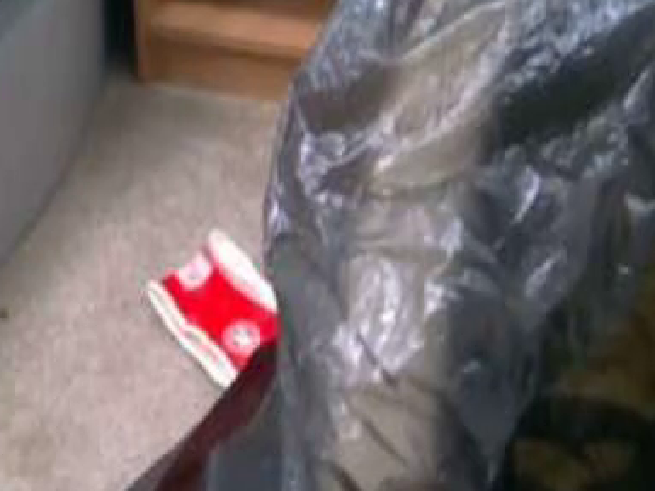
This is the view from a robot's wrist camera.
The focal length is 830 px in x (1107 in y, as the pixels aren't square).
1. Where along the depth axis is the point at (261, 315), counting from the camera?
approximately 31.5 inches
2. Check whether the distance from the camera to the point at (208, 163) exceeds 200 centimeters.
nope
